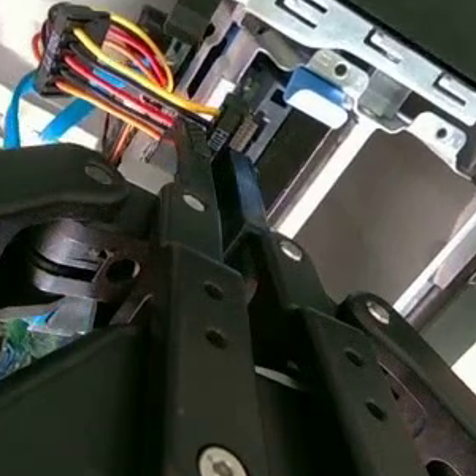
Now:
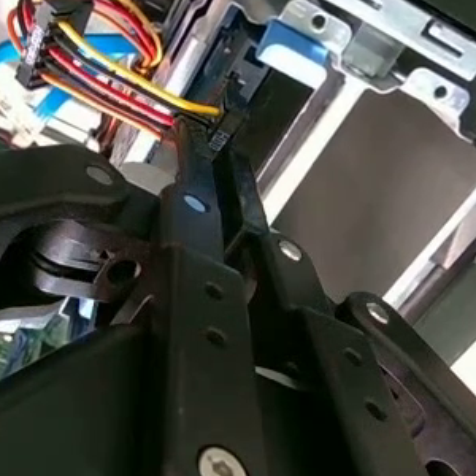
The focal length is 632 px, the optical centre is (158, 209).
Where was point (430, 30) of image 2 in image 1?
[440, 82]
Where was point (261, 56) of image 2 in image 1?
[288, 99]
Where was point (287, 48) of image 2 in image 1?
[314, 93]
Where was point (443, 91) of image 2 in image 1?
[444, 132]
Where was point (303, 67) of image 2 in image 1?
[327, 110]
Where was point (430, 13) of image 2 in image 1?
[441, 68]
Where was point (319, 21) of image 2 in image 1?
[341, 69]
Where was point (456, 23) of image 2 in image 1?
[462, 76]
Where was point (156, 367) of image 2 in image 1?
on the gripper
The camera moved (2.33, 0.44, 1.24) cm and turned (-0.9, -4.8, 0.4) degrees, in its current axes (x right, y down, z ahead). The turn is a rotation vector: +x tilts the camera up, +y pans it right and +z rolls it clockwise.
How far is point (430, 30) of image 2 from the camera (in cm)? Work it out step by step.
In image 1: (440, 82)
Lens distortion: small
Without the rotation = (440, 82) rotated by (0.9, 4.8, -0.4) degrees = (506, 64)
Parallax in x = 506 - 430 = 76 px
Pixels from centre = 506 - 158 = 348 px
Depth = (focal length · move right - pixels from centre · move ahead) / parallax = (632 · 2.33 - 348 · 1.24) / 76 = (1472.56 - 431.52) / 76 = 1041.04 / 76 = 13.7 cm
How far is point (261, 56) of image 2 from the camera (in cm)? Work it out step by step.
In image 1: (288, 99)
Lens distortion: small
Without the rotation = (288, 99) rotated by (0.9, 4.8, -0.4) degrees = (344, 85)
Parallax in x = 344 - 261 = 83 px
Pixels from centre = 344 - 158 = 186 px
Depth = (focal length · move right - pixels from centre · move ahead) / parallax = (632 · 2.33 - 186 · 1.24) / 83 = (1472.56 - 230.64) / 83 = 1241.92 / 83 = 15.0 cm
